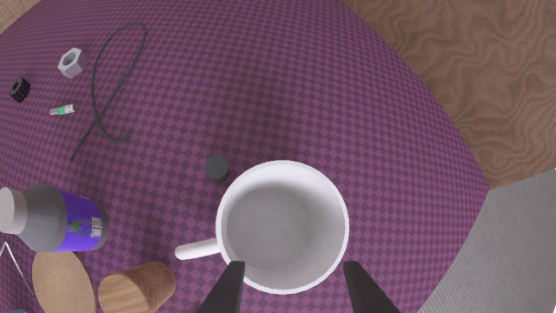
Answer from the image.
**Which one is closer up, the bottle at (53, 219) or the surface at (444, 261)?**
the bottle at (53, 219)

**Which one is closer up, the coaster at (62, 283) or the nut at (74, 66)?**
the coaster

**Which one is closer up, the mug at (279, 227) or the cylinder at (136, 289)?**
the cylinder

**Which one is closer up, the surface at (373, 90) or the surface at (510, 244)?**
the surface at (373, 90)

